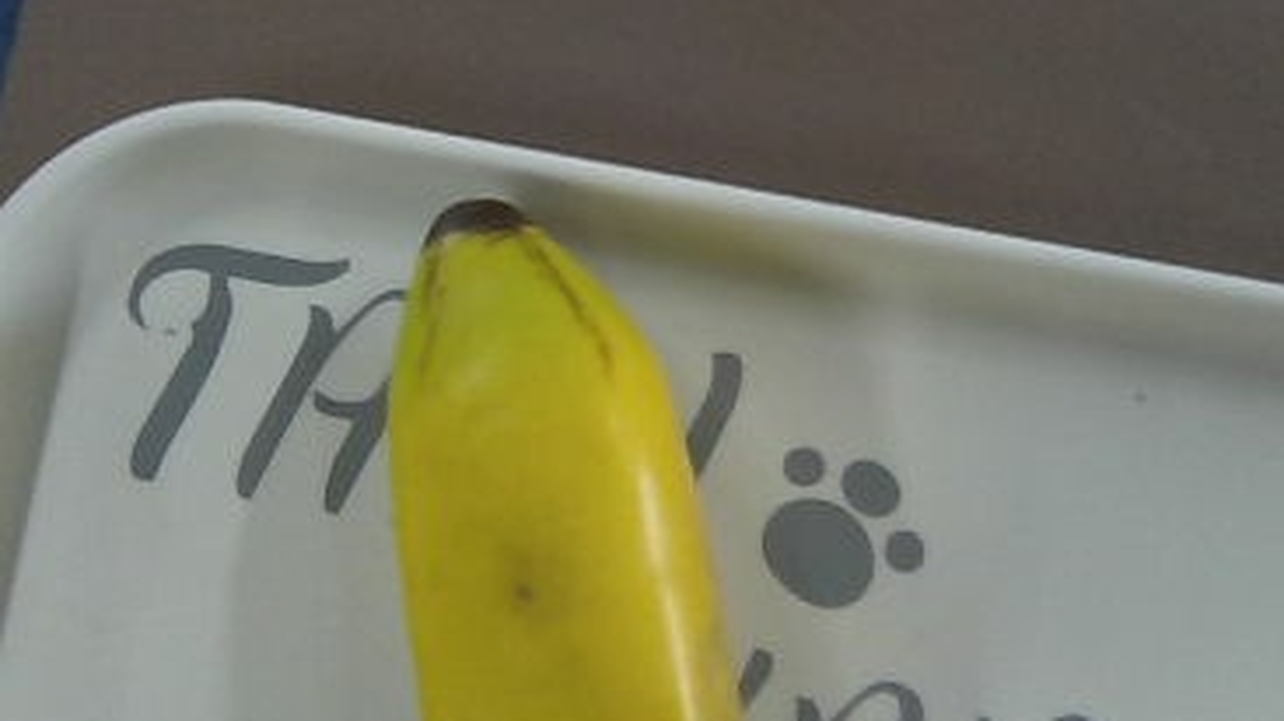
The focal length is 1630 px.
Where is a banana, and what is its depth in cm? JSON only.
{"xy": [575, 677], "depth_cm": 16.6}
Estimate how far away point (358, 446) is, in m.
0.20
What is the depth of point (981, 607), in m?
0.20
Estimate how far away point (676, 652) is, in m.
0.17
